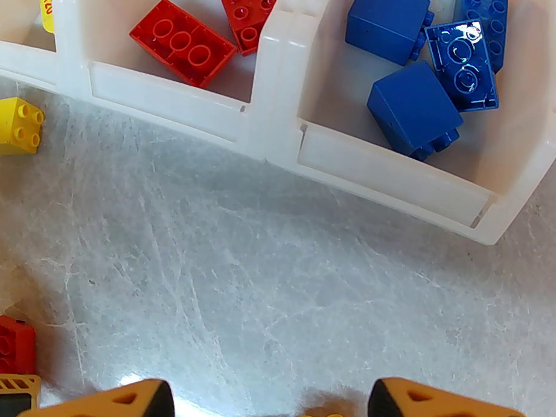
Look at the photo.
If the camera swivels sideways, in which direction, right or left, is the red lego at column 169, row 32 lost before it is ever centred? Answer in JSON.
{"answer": "right"}
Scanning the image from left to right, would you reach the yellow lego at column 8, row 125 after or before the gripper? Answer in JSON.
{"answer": "before"}
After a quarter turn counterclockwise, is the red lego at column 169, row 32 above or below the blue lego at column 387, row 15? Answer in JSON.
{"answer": "below"}
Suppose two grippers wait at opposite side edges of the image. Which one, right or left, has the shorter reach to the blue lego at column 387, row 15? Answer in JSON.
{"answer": "right"}
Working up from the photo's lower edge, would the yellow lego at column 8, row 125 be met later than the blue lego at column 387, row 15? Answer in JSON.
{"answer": "no"}
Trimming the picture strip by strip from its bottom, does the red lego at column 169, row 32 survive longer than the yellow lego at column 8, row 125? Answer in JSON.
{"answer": "yes"}
